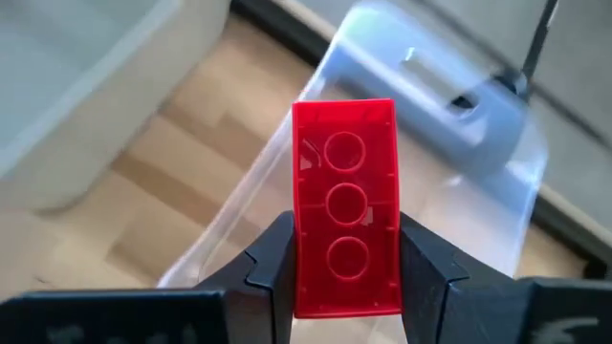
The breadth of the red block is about 0.031 m.
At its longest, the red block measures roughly 0.064 m.
